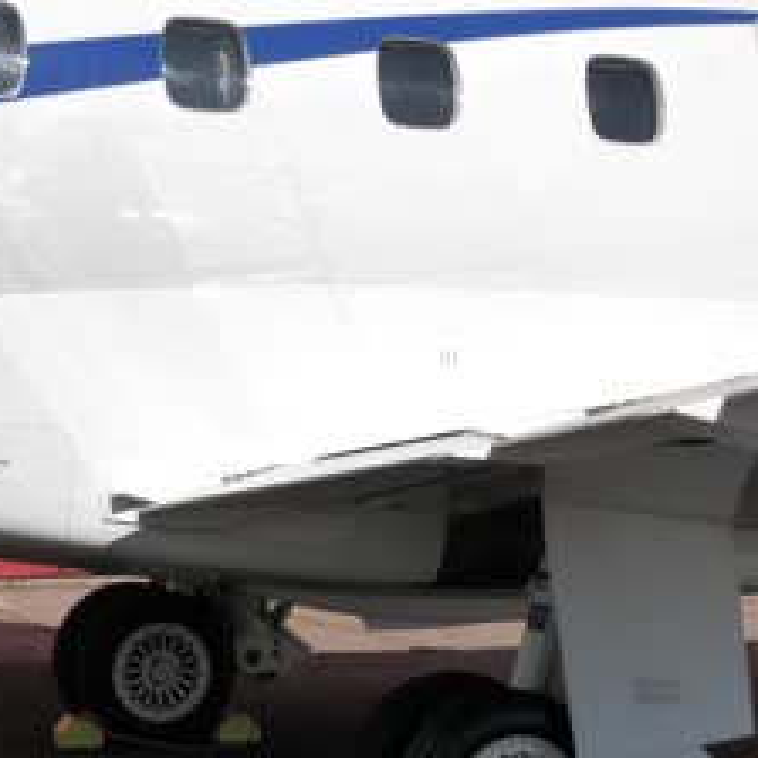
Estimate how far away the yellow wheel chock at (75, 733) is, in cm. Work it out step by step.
Endpoints: (51, 734), (105, 734)
Actual size ≈ 24.5 cm
Size in pixels = 105 - 51 = 54 px
Focal length ≈ 2000 px
Distance from the camera = focal length × actual size / size in pixels = 2000 × 24.5 / 54 = 907.4 cm
